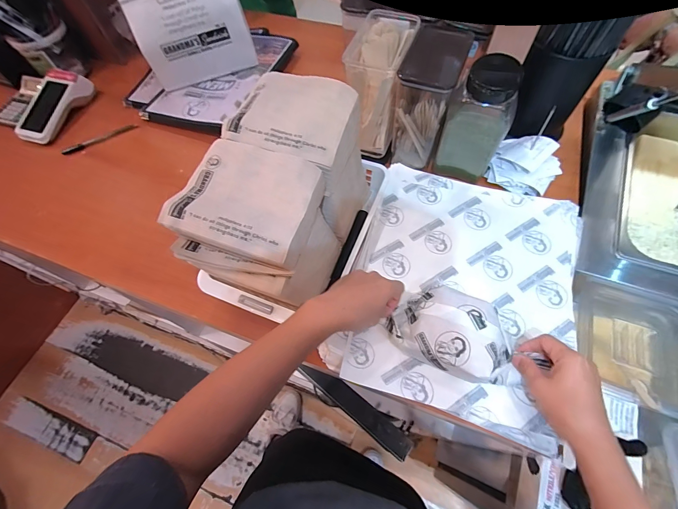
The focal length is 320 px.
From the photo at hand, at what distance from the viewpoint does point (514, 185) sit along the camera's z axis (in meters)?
0.540

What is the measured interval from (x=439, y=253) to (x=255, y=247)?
293 mm

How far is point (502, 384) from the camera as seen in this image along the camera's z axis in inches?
15.79

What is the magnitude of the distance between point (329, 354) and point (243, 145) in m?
0.286

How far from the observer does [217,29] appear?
0.640 m

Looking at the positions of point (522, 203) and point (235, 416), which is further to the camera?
point (522, 203)

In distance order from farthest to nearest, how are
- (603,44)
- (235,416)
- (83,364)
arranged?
(83,364), (603,44), (235,416)

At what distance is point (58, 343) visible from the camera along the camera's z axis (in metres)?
1.277

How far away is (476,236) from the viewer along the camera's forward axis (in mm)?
504

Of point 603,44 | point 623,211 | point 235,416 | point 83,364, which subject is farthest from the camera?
point 83,364

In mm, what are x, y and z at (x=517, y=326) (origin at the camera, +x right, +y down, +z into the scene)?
(244, 99, 437)

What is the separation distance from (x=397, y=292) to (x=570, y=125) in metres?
0.520

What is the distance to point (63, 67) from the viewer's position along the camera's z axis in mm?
717

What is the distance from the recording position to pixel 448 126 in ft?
1.608

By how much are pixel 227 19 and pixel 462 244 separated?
0.625 meters

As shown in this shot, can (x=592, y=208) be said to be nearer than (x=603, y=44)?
No

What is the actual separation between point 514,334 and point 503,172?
275 millimetres

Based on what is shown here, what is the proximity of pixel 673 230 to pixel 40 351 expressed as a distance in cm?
195.4

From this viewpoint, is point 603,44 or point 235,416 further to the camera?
point 603,44

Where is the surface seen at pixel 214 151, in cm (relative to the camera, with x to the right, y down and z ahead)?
(-14.6, -12.1, 37.8)

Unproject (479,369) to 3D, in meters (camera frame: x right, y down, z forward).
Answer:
(0.165, 0.135, 0.375)

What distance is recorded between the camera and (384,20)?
50.7 centimetres

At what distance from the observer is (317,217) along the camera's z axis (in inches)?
15.69
